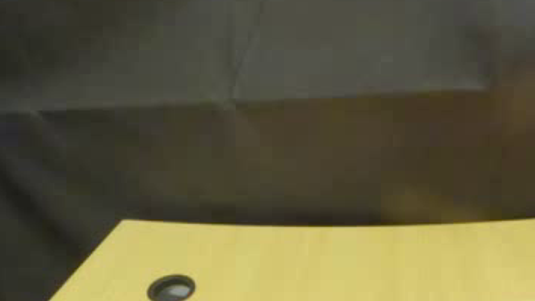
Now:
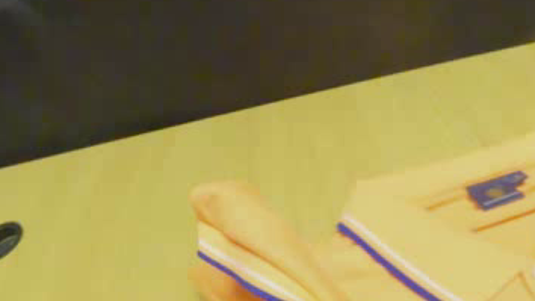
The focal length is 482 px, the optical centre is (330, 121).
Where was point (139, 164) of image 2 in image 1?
[297, 254]
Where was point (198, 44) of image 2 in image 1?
[363, 168]
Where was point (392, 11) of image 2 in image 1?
[517, 169]
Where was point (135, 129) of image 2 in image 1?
[290, 220]
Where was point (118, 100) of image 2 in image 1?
[284, 196]
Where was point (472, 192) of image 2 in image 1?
out of view
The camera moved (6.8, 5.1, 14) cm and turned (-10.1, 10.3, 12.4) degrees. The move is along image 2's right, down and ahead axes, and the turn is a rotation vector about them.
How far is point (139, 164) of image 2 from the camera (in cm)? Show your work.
In image 1: (297, 254)
Lens distortion: too large to triangulate
Depth ≈ 42.8 cm
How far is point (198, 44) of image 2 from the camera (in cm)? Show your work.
In image 1: (363, 168)
Lens distortion: too large to triangulate
Depth ≈ 47.3 cm
